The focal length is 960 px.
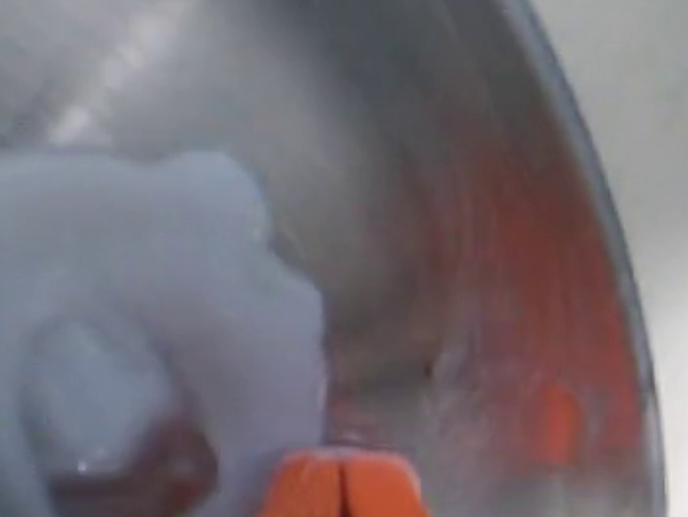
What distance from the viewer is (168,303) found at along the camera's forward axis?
0.111 m

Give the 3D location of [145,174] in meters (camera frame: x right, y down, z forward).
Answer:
(-0.022, -0.009, 0.108)

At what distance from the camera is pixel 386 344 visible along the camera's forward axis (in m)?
0.120

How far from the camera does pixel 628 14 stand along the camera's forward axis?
4.90 inches

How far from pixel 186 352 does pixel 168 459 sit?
0.043 ft

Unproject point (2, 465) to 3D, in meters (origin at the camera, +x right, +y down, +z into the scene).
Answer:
(-0.038, 0.023, 0.107)

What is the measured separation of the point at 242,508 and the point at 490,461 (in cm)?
3.3

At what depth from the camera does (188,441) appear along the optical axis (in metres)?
0.114

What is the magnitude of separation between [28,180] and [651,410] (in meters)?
0.089

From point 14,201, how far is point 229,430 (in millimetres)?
36

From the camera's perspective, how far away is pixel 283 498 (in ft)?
0.334

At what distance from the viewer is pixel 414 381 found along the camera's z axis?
0.121 m

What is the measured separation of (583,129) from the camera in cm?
12.5

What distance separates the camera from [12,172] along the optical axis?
0.341 feet

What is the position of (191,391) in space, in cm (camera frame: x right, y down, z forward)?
(-1.8, 1.6, 11.3)

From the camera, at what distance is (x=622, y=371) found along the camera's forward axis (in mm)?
133
